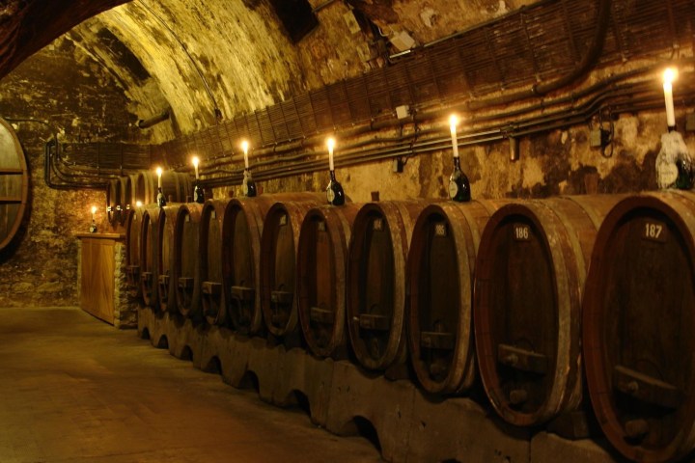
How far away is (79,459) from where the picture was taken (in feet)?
13.3

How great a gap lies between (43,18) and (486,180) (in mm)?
2855

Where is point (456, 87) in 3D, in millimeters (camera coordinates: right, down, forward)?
(763, -1014, 5332)

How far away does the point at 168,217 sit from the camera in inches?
295

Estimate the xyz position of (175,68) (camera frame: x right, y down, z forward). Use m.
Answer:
(-2.34, -2.22, 10.30)

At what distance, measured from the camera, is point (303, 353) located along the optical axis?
5.21 m

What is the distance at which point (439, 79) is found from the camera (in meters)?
5.46

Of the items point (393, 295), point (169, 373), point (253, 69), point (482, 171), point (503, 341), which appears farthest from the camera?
point (253, 69)

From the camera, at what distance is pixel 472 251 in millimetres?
3527

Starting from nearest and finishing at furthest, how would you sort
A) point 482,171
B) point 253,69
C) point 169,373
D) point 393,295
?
point 393,295 < point 482,171 < point 169,373 < point 253,69

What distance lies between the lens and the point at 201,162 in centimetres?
1053

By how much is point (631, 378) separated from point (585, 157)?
1884mm

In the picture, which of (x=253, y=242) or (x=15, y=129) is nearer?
(x=253, y=242)

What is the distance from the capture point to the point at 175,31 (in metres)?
9.38

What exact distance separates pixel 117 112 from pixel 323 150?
6569 millimetres

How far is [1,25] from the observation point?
3051 millimetres

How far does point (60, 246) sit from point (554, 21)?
31.9ft

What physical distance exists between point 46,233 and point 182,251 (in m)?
5.87

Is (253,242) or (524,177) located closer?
(524,177)

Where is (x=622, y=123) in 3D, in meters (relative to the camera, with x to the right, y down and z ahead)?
(1.44, -0.56, 3.97)

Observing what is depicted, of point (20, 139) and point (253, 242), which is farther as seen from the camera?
point (20, 139)

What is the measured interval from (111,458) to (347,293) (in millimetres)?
1571

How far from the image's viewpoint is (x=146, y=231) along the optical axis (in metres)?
8.09
